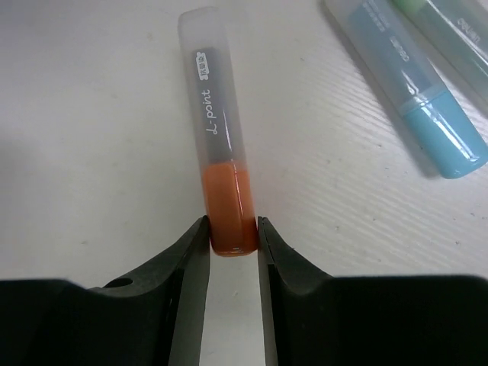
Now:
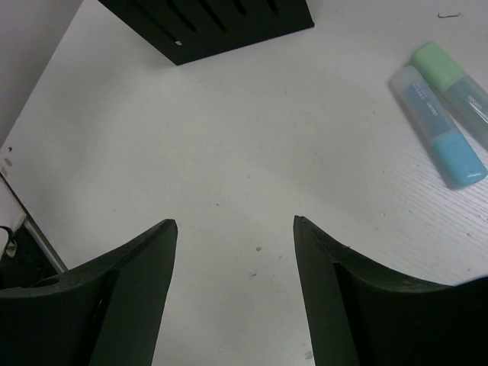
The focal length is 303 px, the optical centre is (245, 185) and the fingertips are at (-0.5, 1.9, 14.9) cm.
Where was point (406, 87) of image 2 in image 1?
[353, 10]
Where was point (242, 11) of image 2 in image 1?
out of view
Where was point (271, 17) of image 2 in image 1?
out of view
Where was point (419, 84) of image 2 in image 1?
[374, 3]
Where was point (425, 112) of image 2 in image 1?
[386, 54]
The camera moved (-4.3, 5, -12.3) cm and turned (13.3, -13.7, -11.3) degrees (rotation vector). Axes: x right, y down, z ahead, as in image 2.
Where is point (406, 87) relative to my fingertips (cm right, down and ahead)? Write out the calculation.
Match in image 1: (353, 10)
Lens distortion: small
Corrected for the turn = (353, 10) rotated by (-13.3, 13.7, 11.3) degrees = (456, 109)
Parallax in x = 456 - 406 = 50 px
Pixels from centre = 456 - 245 = 211 px
Depth = (focal length * move right - pixels from centre * move ahead) / parallax = (303 * (-4.3) - 211 * (-12.3)) / 50 = (-1302.9 - (-2595.3)) / 50 = 1292.4 / 50 = 25.8 cm
Right of the camera: about 13.9 cm
Down from the camera: about -8.4 cm
Offset = (right, down, depth) - fingertips = (13.9, -8.4, 25.8) - (-0.5, 1.9, 14.9) = (14.4, -10.3, 10.9) cm
Between the fingers? no
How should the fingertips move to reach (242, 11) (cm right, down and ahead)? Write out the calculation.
Match in image 1: out of view, so can't triangulate
Depth: about 31.3 cm
Right of the camera: about -0.4 cm
Down from the camera: about -18.2 cm
Offset = (right, down, depth) - fingertips = (-0.4, -18.2, 31.3) - (-0.5, 1.9, 14.9) = (0.1, -20.1, 16.4) cm
Between the fingers? no
